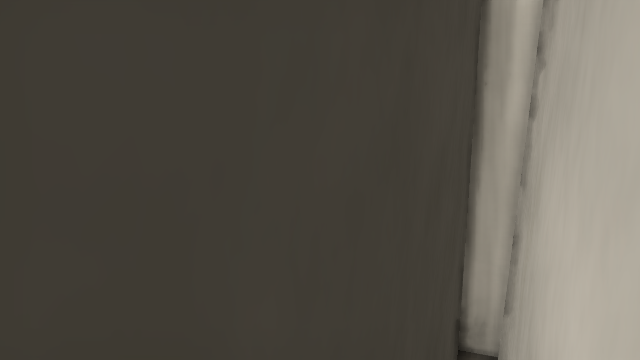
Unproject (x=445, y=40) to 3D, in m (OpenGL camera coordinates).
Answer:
(0.180, 0.201, -0.879)

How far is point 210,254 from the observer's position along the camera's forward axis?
0.734ft

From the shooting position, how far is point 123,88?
0.536 ft

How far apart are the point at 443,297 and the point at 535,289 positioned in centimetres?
62.5

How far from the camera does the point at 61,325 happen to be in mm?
149

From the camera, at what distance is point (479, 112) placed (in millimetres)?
1765

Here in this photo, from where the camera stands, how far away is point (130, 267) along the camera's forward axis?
0.575ft

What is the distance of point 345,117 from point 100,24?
0.246m

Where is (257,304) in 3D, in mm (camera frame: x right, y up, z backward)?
(-28, -56, -274)

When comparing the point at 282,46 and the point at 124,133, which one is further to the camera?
the point at 282,46

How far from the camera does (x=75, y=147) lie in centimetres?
14.8

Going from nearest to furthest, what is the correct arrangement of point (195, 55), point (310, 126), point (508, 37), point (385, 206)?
point (195, 55)
point (310, 126)
point (385, 206)
point (508, 37)

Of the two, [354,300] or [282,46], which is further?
[354,300]

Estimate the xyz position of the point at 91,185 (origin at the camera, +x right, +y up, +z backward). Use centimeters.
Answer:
(-5.8, -0.1, -15.5)

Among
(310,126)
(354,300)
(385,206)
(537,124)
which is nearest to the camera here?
(310,126)

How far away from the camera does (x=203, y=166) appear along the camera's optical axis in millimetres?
211

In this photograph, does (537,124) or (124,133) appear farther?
(537,124)

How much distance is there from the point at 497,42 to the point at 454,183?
520mm

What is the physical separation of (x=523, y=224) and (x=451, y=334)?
63.1 centimetres

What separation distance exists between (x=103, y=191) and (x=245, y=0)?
0.340ft

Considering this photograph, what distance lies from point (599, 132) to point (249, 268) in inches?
8.87

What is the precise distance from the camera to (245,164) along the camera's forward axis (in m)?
0.246

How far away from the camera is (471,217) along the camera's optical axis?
1990 mm
